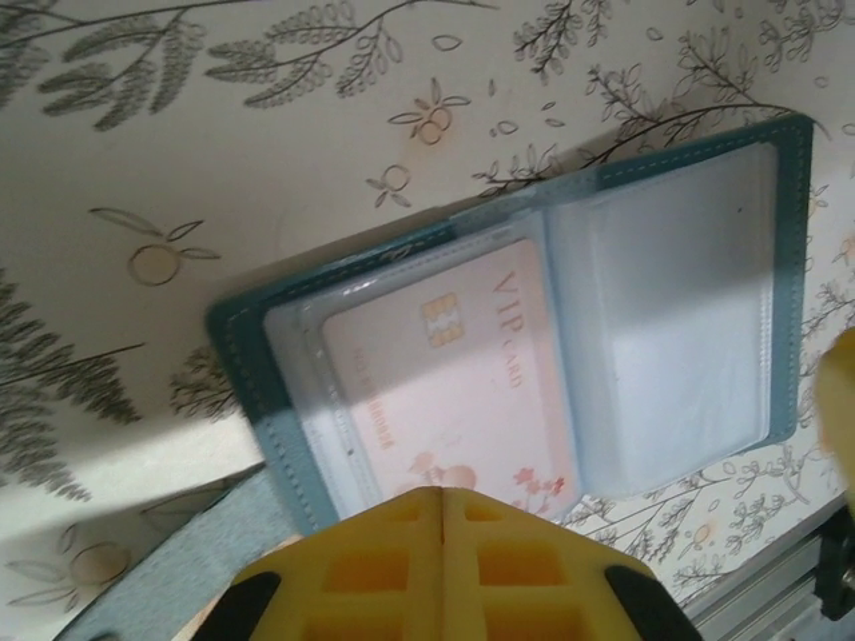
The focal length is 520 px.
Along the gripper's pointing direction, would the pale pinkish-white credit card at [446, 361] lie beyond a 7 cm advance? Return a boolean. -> False
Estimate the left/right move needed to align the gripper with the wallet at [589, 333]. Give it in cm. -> Right: 3.9 cm.
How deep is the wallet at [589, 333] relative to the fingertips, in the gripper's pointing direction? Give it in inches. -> Approx. 2.0 in.
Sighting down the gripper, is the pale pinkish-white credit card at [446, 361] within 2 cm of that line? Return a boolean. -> True
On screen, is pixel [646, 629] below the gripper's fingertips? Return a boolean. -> True.
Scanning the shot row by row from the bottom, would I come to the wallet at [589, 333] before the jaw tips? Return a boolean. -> False.
